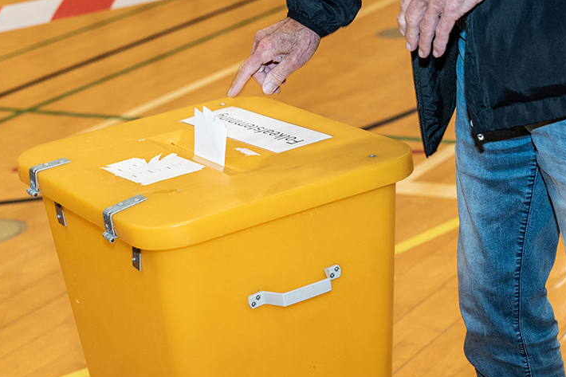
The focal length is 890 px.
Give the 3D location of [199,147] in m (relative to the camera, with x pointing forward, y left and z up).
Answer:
(1.41, 0.13, 0.07)

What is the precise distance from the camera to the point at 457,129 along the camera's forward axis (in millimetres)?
1369

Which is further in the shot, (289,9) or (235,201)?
(289,9)

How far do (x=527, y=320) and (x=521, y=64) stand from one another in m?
0.49

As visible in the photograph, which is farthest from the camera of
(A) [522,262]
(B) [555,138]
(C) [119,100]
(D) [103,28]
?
(D) [103,28]

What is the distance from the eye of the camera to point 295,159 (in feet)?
4.49

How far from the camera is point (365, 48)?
4.33 meters

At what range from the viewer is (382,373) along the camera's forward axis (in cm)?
149

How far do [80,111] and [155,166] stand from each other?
8.25 feet

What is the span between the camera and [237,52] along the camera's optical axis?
4435 millimetres

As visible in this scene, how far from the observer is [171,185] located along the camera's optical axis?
1.32 meters

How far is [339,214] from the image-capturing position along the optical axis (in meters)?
1.35

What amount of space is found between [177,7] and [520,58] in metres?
4.45

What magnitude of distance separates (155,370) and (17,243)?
149 centimetres

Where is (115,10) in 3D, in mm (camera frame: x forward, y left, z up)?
(5510, 1022, 1090)

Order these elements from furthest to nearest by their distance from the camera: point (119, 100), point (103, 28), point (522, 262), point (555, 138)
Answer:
point (103, 28) > point (119, 100) > point (522, 262) > point (555, 138)

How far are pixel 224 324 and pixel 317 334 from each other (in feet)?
0.56

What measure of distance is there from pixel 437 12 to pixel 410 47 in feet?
0.34

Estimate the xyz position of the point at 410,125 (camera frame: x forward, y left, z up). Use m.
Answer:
(3.35, -0.48, 0.24)

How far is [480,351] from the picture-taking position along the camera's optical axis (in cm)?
148

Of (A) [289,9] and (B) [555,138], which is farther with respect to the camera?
(A) [289,9]

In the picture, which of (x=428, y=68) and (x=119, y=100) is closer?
(x=428, y=68)

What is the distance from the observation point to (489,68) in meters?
1.15
